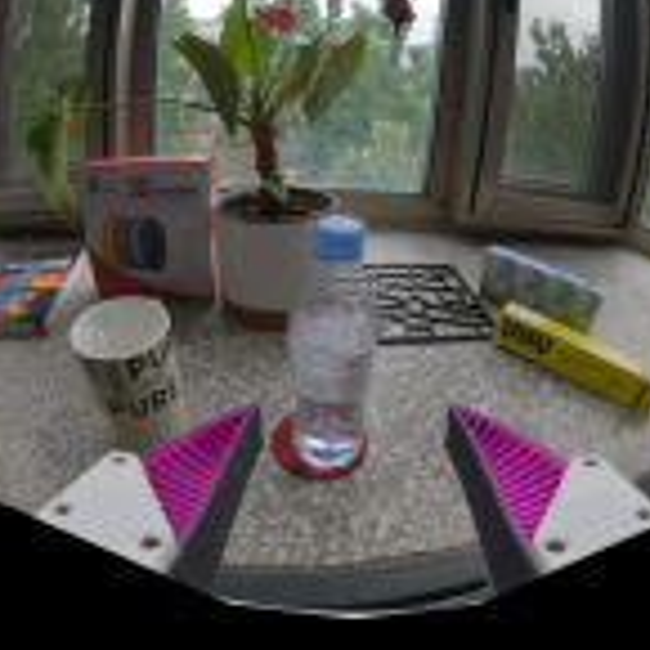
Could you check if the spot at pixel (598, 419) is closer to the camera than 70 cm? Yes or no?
yes
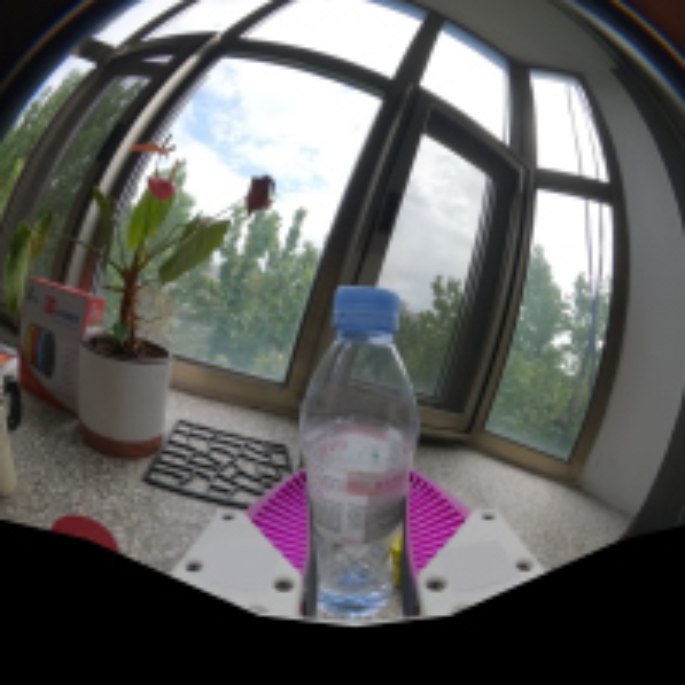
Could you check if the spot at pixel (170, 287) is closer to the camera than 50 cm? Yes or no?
no
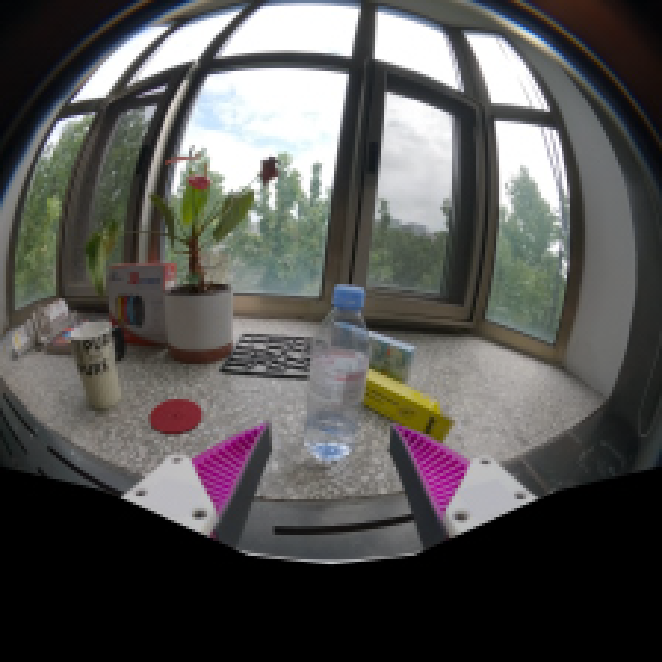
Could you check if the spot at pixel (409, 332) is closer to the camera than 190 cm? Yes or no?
yes
